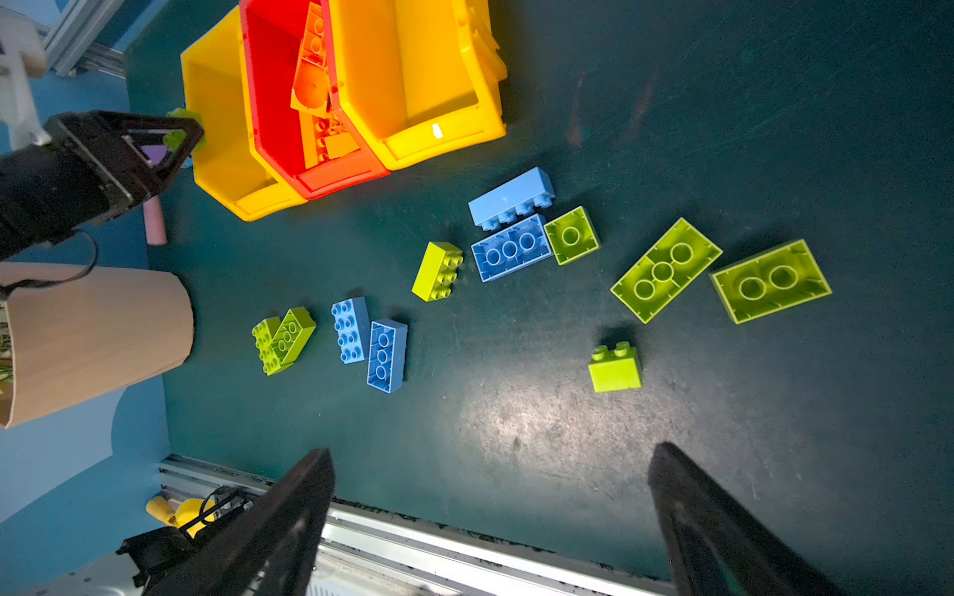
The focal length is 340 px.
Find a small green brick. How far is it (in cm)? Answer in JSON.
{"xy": [571, 234], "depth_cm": 25.8}
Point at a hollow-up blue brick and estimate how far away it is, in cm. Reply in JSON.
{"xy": [512, 201], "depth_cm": 26.1}
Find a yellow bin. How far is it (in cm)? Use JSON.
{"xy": [419, 65], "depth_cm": 32.7}
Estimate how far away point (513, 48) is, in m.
0.286
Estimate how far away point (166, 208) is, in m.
0.576
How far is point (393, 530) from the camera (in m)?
0.370
